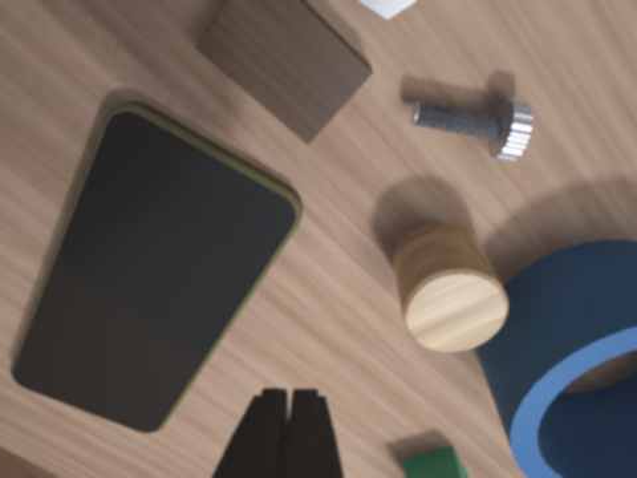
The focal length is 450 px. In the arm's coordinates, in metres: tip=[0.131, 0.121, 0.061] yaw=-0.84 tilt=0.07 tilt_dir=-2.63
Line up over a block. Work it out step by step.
Block: pixel (285, 60)
Spot straight below the gripper: (313, 236)
Error right in the image ≈ -0.007 m
Error up in the image ≈ 0.068 m
Image right, in the arm's axes = (cos(yaw), sin(yaw)) = (cos(-0.84), sin(-0.84)) = (0.667, -0.745)
Image up, in the arm's axes = (-sin(yaw), cos(yaw)) = (0.745, 0.667)
Move = error right × image right + error up × image up = -0.007 × (0.667, -0.745) + 0.068 × (0.745, 0.667) = (0.046, 0.051) m
Goal = tip + move = (0.131, 0.121) + (0.046, 0.051) = (0.177, 0.172) m
Length of the move = √(0.046² + 0.051²) = 0.069 m
Lined up to begin with (within 0.02 m)? 0.069 ≥ 0.02, so no
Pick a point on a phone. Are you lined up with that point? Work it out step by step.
Phone: pixel (150, 268)
Spot straight below the gripper: (313, 236)
Error right in the image ≈ -0.063 m
Error up in the image ≈ -0.011 m
Image right, in the arm's axes = (cos(yaw), sin(yaw)) = (cos(-0.84), sin(-0.84)) = (0.667, -0.745)
Image up, in the arm's axes = (-sin(yaw), cos(yaw)) = (0.745, 0.667)
Move = error right × image right + error up × image up = -0.063 × (0.667, -0.745) + (-0.011) × (0.745, 0.667) = (-0.050, 0.040) m
Goal = tip + move = (0.131, 0.121) + (-0.050, 0.040) = (0.081, 0.161) m
Length of the move = √((-0.050)² + 0.040²) = 0.064 m
Lined up (within 0.02 m)? 0.064 ≥ 0.02, so no
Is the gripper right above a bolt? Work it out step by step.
Bolt: pixel (473, 124)
Spot straight below the gripper: (313, 236)
Error right in the image ≈ 0.052 m
Error up in the image ≈ 0.049 m
Image right, in the arm's axes = (cos(yaw), sin(yaw)) = (cos(-0.84), sin(-0.84)) = (0.667, -0.745)
Image up, in the arm's axes = (-sin(yaw), cos(yaw)) = (0.745, 0.667)
Move = error right × image right + error up × image up = 0.052 × (0.667, -0.745) + 0.049 × (0.745, 0.667) = (0.071, -0.006) m
Goal = tip + move = (0.131, 0.121) + (0.071, -0.006) = (0.202, 0.115) m
Length of the move = √(0.071² + (-0.006)²) = 0.071 m
Lined up (within 0.02 m)? 0.071 ≥ 0.02, so no
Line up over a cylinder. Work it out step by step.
Cylinder: pixel (447, 288)
Spot straight below the gripper: (313, 236)
Error right in the image ≈ 0.045 m
Error up in the image ≈ 0.001 m
Image right, in the arm's axes = (cos(yaw), sin(yaw)) = (cos(-0.84), sin(-0.84)) = (0.667, -0.745)
Image up, in the arm's axes = (-sin(yaw), cos(yaw)) = (0.745, 0.667)
Move = error right × image right + error up × image up = 0.045 × (0.667, -0.745) + 0.001 × (0.745, 0.667) = (0.031, -0.033) m
Goal = tip + move = (0.131, 0.121) + (0.031, -0.033) = (0.162, 0.088) m
Length of the move = √(0.031² + (-0.033)²) = 0.045 m
Lined up to begin with (within 0.02 m)? 0.045 ≥ 0.02, so no
